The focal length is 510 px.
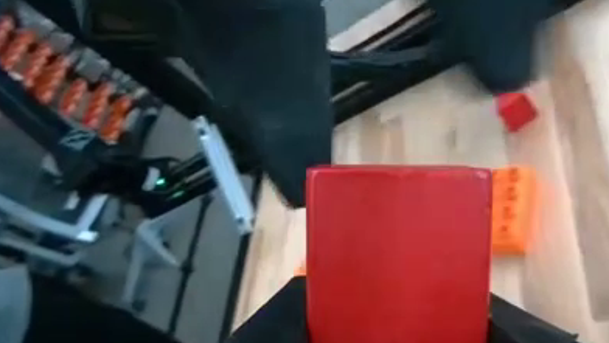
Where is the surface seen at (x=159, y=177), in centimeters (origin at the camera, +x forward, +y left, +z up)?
(84.3, 23.6, -1.2)

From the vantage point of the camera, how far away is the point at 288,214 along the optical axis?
58.9 centimetres

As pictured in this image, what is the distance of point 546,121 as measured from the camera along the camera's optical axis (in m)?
0.40

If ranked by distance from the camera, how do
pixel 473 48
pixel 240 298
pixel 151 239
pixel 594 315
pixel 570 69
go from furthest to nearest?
1. pixel 151 239
2. pixel 240 298
3. pixel 570 69
4. pixel 594 315
5. pixel 473 48

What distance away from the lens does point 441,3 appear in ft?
0.21

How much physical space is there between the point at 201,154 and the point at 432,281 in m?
0.74

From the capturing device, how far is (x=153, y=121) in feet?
11.86

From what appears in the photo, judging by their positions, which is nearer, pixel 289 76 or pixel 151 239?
pixel 289 76

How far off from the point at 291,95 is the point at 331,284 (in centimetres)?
5.6

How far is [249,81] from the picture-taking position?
0.12 metres

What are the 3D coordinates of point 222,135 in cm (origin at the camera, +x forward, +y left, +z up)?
(65.2, 10.2, 4.4)

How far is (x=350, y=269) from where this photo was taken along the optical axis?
0.266 ft

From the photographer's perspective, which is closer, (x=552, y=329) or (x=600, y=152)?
(x=552, y=329)

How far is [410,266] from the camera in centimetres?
8.0

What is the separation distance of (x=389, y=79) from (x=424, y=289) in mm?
497

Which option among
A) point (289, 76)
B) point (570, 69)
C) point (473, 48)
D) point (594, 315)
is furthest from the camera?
point (570, 69)

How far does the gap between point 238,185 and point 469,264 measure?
1.880ft

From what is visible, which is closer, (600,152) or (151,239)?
(600,152)

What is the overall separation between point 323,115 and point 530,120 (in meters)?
0.34

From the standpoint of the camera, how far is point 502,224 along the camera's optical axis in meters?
0.36

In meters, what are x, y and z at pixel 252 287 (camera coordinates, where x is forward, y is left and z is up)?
(0.562, 0.058, -0.131)

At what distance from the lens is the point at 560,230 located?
342mm

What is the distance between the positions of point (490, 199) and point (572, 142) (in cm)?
34.4
